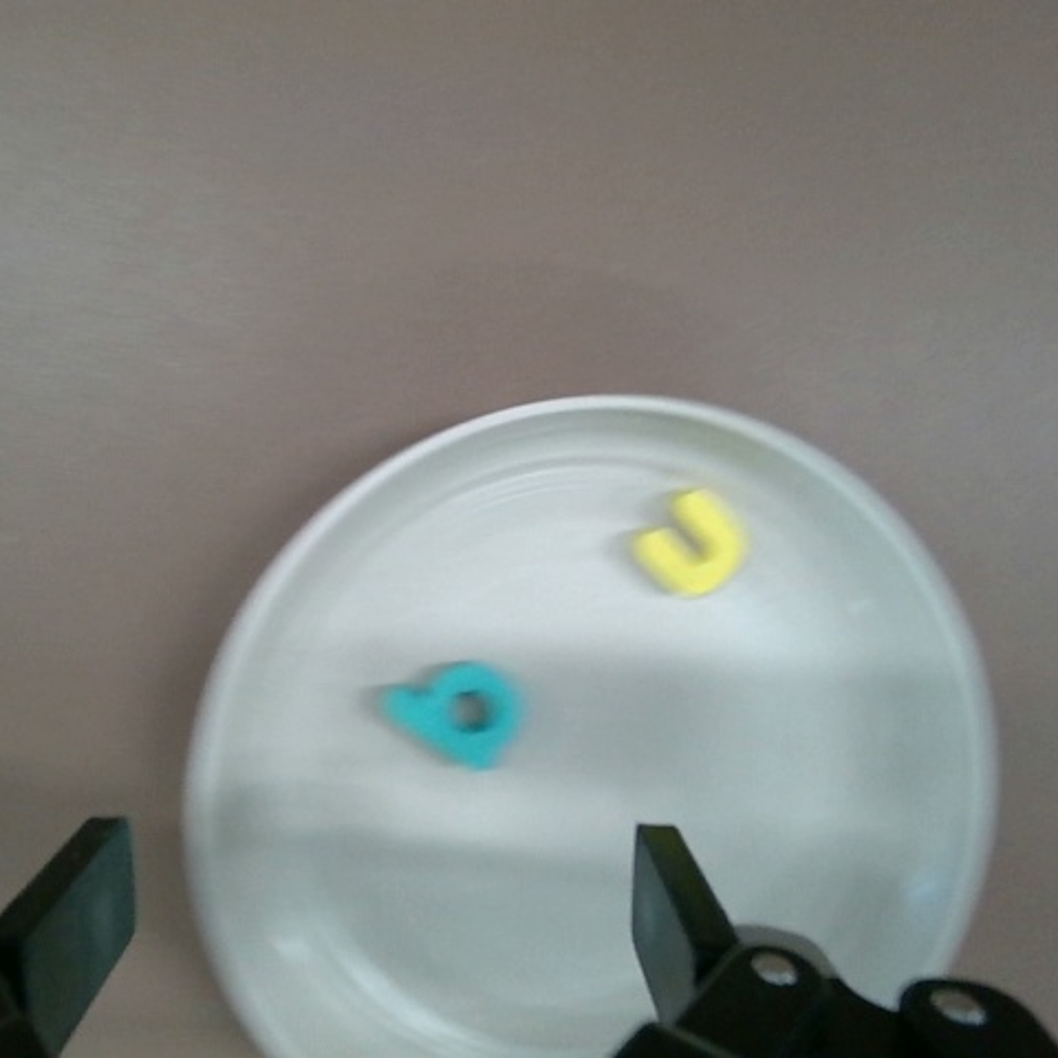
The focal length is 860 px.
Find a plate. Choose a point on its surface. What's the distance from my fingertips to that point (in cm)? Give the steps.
Where the fingertips would meet: at (390, 843), depth ≈ 16.4 cm
Plate: at (794, 884), depth ≈ 23.3 cm
Forward = object depth − fingertip depth = 23.3 − 16.4 = 6.9 cm
Right of the fingertips ≈ 10.6 cm
Down from the fingertips ≈ 3.7 cm
Straight-line distance = √(forward² + right² + down²) = √(6.9² + 10.6² + 3.7²) = 13.2 cm
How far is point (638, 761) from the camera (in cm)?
22.9
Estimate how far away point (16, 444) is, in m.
0.214
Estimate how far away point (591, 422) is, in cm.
20.7
